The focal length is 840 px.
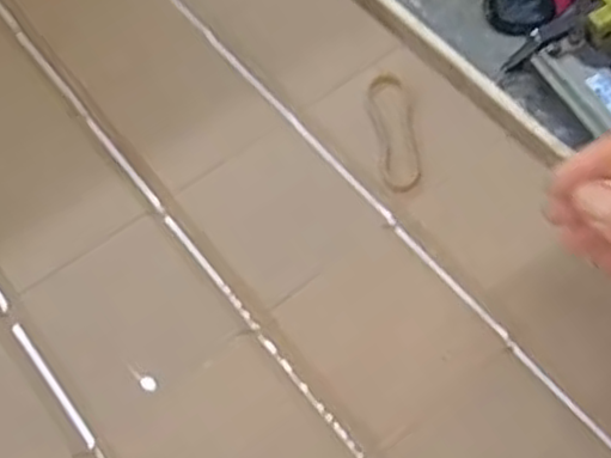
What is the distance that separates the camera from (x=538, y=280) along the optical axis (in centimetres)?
39.4

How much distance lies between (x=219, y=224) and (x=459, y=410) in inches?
6.12

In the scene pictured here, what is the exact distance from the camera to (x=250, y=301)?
41.8 cm

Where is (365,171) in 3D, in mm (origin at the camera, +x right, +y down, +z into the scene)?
(32, -31, 445)

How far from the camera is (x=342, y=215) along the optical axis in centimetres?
43.7

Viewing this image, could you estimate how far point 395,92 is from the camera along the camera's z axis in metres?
0.46

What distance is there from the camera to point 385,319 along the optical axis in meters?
0.41

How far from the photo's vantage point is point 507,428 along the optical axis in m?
0.37

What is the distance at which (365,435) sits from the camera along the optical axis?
37.7 cm

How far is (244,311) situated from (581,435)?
0.545 feet

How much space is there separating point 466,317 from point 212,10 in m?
0.25

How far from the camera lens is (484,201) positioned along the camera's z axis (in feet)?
1.37

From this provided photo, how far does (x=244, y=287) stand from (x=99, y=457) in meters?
0.10

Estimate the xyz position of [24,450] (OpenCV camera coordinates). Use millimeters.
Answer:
(-120, 95, 387)

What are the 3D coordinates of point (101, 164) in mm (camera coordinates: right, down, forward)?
(-109, -36, 470)

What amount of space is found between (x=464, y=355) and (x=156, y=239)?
167mm

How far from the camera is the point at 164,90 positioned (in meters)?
0.49

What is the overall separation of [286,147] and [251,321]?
4.08 inches
